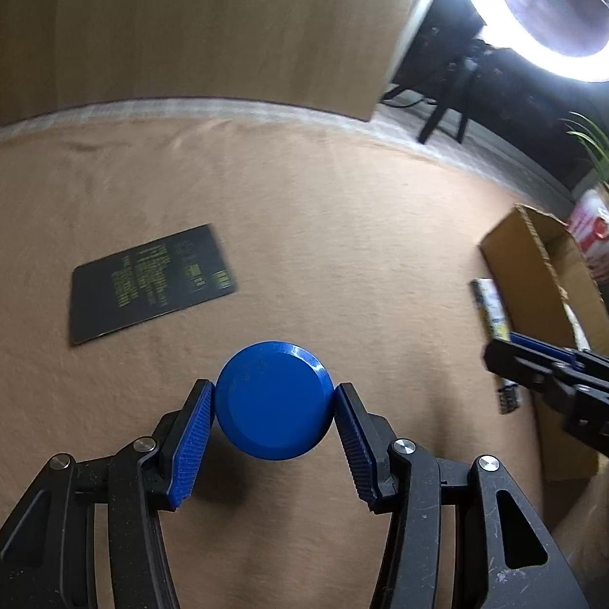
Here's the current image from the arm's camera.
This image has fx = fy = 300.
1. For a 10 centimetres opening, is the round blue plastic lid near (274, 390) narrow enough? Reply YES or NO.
YES
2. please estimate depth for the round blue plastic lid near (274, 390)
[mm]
115 millimetres
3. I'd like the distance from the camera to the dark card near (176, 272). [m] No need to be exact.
0.17 metres
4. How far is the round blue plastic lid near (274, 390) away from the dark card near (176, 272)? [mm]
96 millimetres
